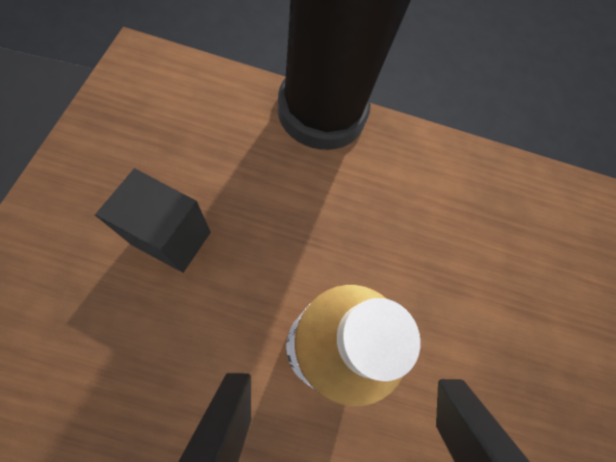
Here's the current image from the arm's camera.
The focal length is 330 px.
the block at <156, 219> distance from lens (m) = 0.214
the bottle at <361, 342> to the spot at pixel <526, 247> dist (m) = 0.263
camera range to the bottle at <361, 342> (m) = 0.126
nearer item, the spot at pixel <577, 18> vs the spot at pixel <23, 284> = spot at pixel <23, 284>
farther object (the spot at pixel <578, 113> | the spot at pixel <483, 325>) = spot at pixel <578, 113>
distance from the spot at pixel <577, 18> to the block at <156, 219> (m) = 2.034
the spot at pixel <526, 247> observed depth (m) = 0.312
